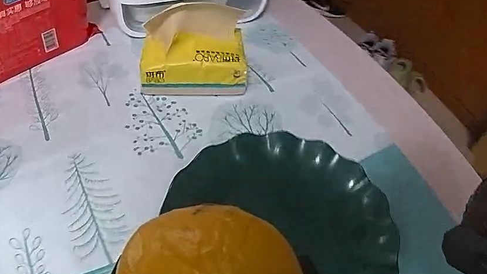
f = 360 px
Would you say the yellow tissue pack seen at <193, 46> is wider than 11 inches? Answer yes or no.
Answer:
No
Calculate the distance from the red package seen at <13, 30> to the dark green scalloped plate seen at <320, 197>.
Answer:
17.6 inches
